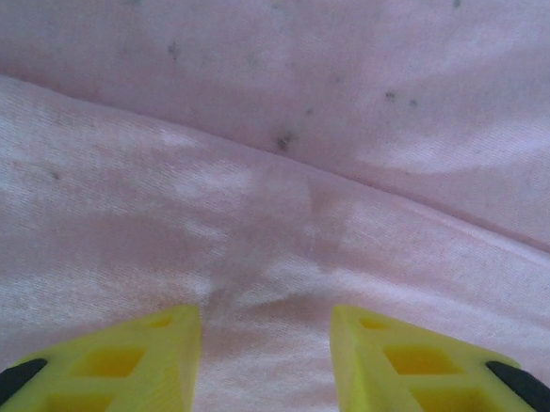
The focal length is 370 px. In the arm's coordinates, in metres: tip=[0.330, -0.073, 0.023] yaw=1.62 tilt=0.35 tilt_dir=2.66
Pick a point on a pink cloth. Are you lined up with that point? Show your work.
Pink cloth: at (359, 155)
Spot straight below the gripper: (259, 310)
Gap right in the image ≈ 0.026 m
Gap up in the image ≈ 0.042 m
Image right, in the arm's axes = (cos(yaw), sin(yaw)) = (cos(1.62), sin(1.62)) = (-0.049, 0.999)
Image up, in the arm's axes = (-sin(yaw), cos(yaw)) = (-0.999, -0.049)
Move = gap right · image right + gap up · image up = 0.026 · (-0.049, 0.999) + 0.042 · (-0.999, -0.049) = (-0.043, 0.024) m
New position = tip + move = (0.330, -0.073) + (-0.043, 0.024) = (0.287, -0.049) m
Length of the move = √((-0.043)² + 0.024²) = 0.049 m
Lined up (within 0.02 m)? 0.049 ≥ 0.02, so no
